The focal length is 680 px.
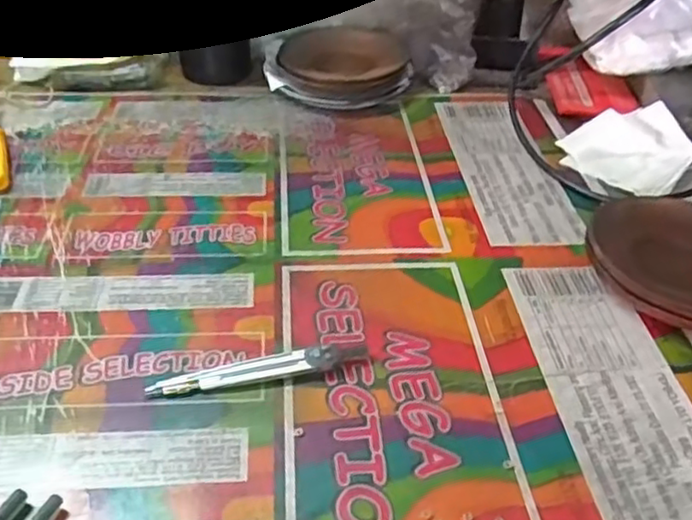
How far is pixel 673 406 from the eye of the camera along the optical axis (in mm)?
345

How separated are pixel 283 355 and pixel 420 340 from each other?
0.076m

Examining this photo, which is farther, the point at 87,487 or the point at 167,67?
the point at 167,67

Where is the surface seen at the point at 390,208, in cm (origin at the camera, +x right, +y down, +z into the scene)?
(3.1, -3.6, 47.2)

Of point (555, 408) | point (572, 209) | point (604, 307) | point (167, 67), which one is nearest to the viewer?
point (555, 408)

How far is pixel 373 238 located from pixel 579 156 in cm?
20.3

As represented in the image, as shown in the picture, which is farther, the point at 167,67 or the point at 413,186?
the point at 167,67

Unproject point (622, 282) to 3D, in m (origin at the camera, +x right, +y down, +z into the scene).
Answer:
(0.160, 0.013, 0.391)

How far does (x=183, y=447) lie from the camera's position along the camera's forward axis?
31.1 cm

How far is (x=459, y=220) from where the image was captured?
1.511 ft

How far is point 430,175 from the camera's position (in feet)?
1.670

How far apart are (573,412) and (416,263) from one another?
0.134 m

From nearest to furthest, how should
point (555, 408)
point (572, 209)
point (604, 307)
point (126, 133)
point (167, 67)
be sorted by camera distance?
point (555, 408) → point (604, 307) → point (572, 209) → point (126, 133) → point (167, 67)

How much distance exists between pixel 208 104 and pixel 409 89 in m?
0.184

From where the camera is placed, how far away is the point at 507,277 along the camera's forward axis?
420mm

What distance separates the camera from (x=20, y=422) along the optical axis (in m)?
0.319

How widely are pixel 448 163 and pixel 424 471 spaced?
27.9cm

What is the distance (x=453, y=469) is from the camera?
0.310 m

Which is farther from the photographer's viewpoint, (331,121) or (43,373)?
(331,121)

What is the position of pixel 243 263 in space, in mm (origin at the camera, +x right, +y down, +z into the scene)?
(-63, 2, 416)

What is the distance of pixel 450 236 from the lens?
1.476 ft

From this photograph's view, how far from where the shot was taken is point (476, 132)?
1.845ft

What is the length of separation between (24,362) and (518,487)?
252mm
